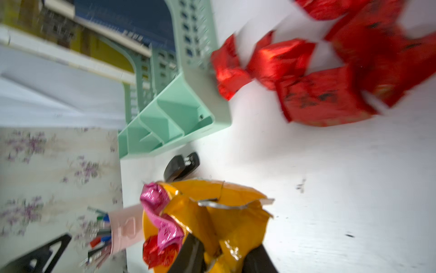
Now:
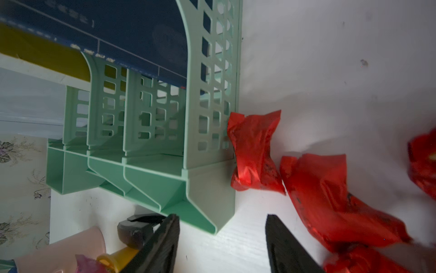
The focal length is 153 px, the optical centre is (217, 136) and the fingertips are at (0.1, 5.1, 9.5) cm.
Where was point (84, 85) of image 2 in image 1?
[132, 78]
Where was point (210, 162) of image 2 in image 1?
[200, 73]
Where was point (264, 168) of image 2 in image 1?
[233, 65]
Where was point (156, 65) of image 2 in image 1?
[164, 39]
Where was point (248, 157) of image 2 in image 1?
[223, 64]
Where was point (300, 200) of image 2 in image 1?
[256, 71]
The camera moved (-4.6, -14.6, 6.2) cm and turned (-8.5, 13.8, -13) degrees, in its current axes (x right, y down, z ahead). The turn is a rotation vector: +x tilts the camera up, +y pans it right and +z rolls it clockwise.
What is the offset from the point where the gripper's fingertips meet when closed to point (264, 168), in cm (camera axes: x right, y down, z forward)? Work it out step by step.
In image 1: (233, 65)
Lens distortion: small, but non-square pixels can throw off triangulation
Depth by eye ≈ 13.7 cm
Right of the camera ≈ 4.2 cm
Down from the camera ≈ 2.7 cm
From the fingertips = (right, down, depth) − fingertips = (4.2, 2.7, 13.7) − (0.1, 5.1, 9.5) = (4.1, -2.4, 4.2) cm
Is that point where the fingertips would close? no
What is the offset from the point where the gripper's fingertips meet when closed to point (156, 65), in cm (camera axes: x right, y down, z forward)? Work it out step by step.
In image 1: (164, 39)
Lens distortion: small, but non-square pixels can throw off triangulation
Depth by eye ≈ 15.3 cm
Right of the camera ≈ -6.1 cm
Down from the camera ≈ -6.6 cm
From the fingertips = (right, down, depth) − fingertips = (-6.1, -6.6, 15.3) − (0.1, 5.1, 9.5) = (-6.2, -11.7, 5.8) cm
Is that point where the fingertips would close? no
